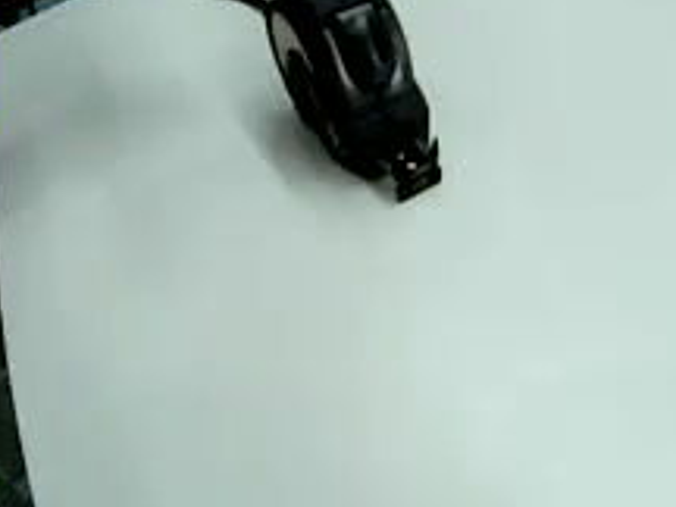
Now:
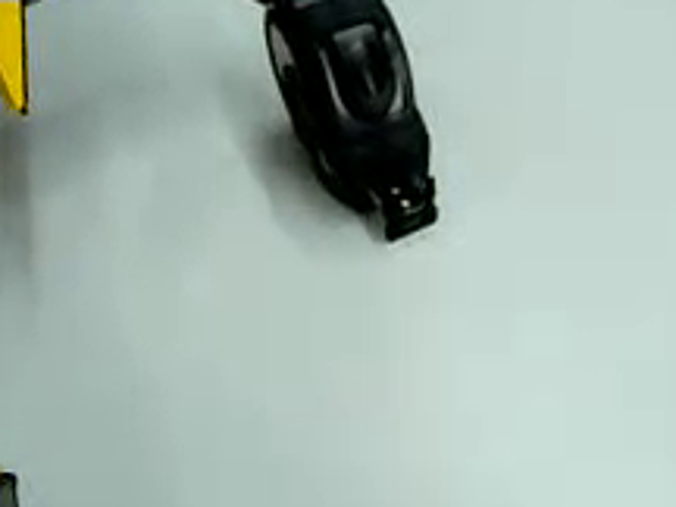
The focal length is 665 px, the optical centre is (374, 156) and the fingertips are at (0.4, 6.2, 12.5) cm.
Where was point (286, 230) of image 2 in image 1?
[296, 202]
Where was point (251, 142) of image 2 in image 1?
[258, 125]
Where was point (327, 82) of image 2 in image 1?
[333, 60]
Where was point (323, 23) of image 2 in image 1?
[325, 6]
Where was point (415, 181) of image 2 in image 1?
[420, 145]
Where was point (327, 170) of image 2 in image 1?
[335, 143]
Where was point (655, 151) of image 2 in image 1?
[635, 107]
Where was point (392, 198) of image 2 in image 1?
[399, 163]
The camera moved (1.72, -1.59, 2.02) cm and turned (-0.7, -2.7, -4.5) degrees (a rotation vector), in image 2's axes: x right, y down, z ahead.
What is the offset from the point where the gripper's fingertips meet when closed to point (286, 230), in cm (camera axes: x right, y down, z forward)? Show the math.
Same point in image 1: (296, 202)
Lens distortion: small
Without the rotation = (296, 202) rotated by (0.7, 2.7, 4.5) degrees = (325, 189)
Parallax in y = 189 − 230 = -41 px
Pixels from centre = 189 − 156 = 33 px
Depth = (focal length × move down − pixels from centre × move ahead) ÷ parallax = (665 × (-1.59) − 33 × 2.02) ÷ (-41) = (-1057.35 − 66.66) ÷ (-41) = -1124.01 ÷ (-41) = 27.4 cm
Right of the camera = (x − centre x) × depth ÷ focal length = (286 − 374) × 27.4 ÷ 665 = -3.6 cm
Down from the camera = (y − centre y) × depth ÷ focal length = (230 − 156) × 27.4 ÷ 665 = 3.0 cm
From the fingertips = (right, down, depth) − fingertips = (-3.6, 3.0, 27.4) − (0.4, 6.2, 12.5) = (-4.0, -3.2, 14.9) cm
If I closed now, would that point be between the fingertips? no
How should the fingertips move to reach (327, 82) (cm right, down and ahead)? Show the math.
Same point in image 1: (333, 60)
Lens distortion: small
Without the rotation = (333, 60) rotated by (0.7, 2.7, 4.5) degrees = (372, 50)
Parallax in x = 372 − 327 = 45 px
Pixels from centre = 372 − 374 = -2 px
Depth = (focal length × move right − pixels from centre × move ahead) ÷ parallax = (665 × 1.72 − (-2) × 2.02) ÷ 45 = (1143.8 − (-4.04)) ÷ 45 = 1147.84 ÷ 45 = 25.5 cm
Right of the camera = (x − centre x) × depth ÷ focal length = (327 − 374) × 25.5 ÷ 665 = -1.8 cm
Down from the camera = (y − centre y) × depth ÷ focal length = (82 − 156) × 25.5 ÷ 665 = -2.8 cm
From the fingertips = (right, down, depth) − fingertips = (-1.8, -2.8, 25.5) − (0.4, 6.2, 12.5) = (-2.2, -9.0, 13.0) cm
If I closed now, would that point be between the fingertips? no
